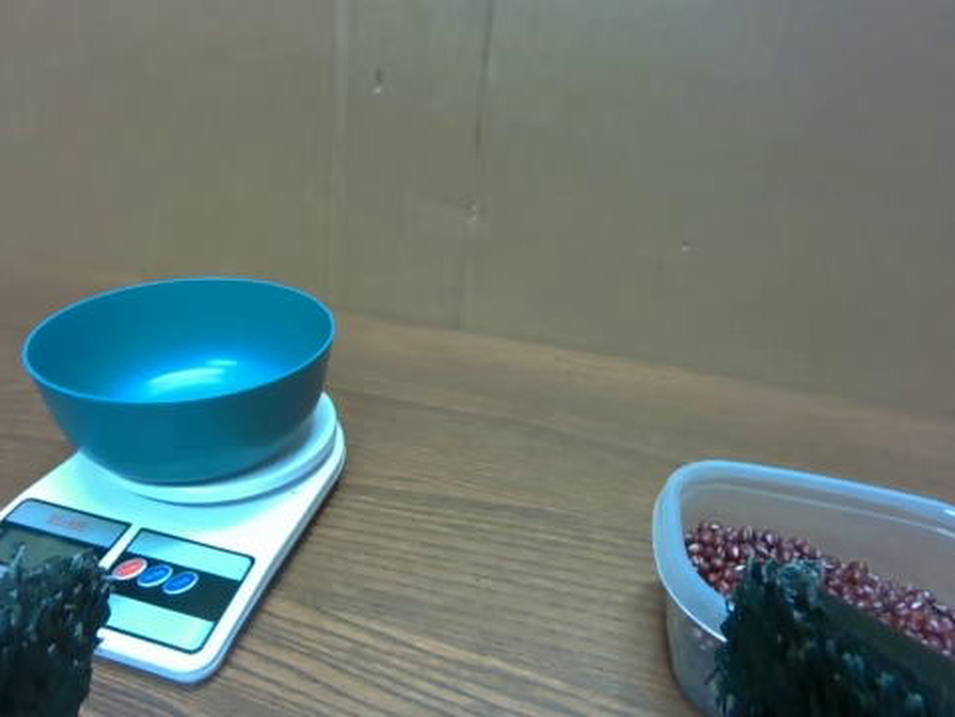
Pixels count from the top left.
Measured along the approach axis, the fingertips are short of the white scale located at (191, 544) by 19 centimetres.
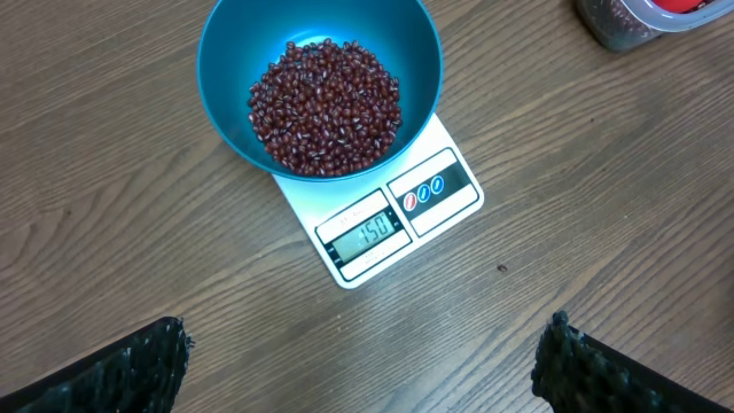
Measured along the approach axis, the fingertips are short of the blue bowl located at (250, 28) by 25 centimetres.
